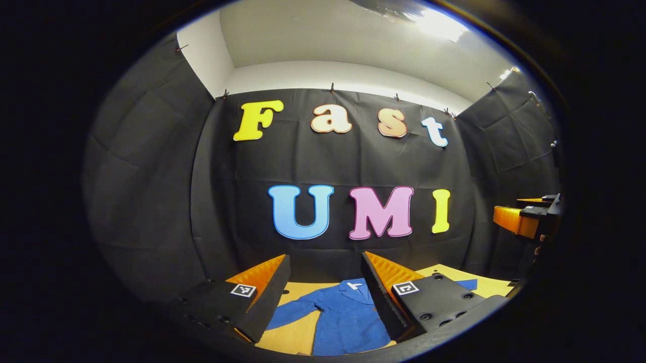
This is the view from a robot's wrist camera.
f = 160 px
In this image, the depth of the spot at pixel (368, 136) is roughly 84.9 cm.
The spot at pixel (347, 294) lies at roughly 58.4 cm from the camera.
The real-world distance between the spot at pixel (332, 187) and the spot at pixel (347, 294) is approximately 60.9 cm.
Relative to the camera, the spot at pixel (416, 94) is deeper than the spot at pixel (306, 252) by 39.6 cm.
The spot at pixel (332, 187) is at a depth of 80.5 cm.
